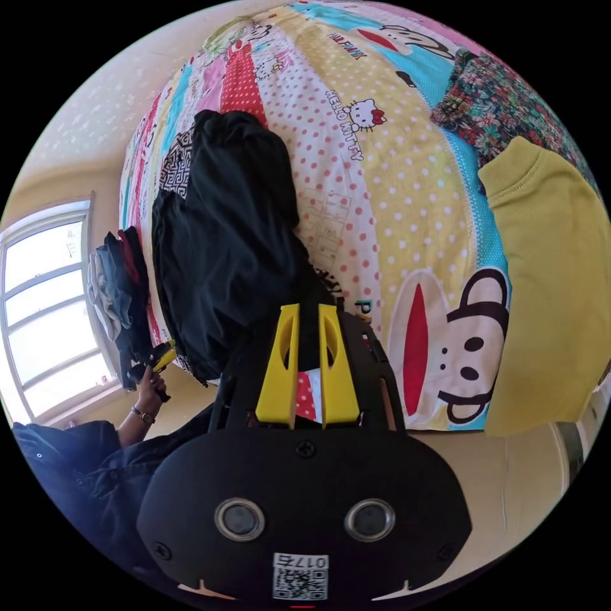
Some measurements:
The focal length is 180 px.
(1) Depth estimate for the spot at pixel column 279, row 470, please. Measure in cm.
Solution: Depth: 3.8 cm.
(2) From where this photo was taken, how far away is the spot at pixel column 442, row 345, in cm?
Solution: Close to 14.5 cm.
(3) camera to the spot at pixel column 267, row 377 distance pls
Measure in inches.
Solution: Looks like 2.8 in.
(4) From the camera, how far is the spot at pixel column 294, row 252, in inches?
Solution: Roughly 6.7 in.
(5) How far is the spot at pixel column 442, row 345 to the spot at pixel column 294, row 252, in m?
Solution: It's about 0.176 m.
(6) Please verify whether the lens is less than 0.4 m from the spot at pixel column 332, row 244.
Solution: Yes
